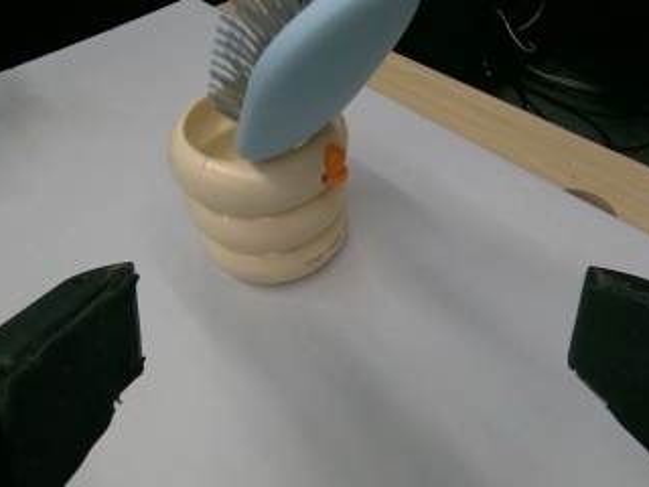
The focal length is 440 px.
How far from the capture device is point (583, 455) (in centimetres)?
21.8

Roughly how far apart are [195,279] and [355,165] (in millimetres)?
157

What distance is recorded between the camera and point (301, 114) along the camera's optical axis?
0.175 m

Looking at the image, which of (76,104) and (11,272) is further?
(76,104)

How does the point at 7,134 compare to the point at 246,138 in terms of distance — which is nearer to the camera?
the point at 246,138

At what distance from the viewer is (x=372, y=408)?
237 millimetres

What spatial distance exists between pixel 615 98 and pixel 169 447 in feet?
5.653

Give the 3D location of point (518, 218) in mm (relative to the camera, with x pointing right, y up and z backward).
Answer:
(137, 18, -317)

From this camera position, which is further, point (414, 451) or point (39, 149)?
point (39, 149)

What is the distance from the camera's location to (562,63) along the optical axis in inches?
64.05

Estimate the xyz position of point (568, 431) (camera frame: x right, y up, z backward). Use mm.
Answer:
(123, -95, -225)

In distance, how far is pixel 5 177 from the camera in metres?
0.378

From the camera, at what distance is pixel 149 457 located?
22.7 centimetres

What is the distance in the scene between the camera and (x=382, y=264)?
11.72 inches

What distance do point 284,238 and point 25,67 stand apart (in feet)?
1.517

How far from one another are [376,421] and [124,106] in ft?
1.268

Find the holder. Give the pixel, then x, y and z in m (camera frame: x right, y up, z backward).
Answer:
[266, 191], at (-0.030, 0.026, -0.225)

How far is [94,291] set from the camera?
0.233ft
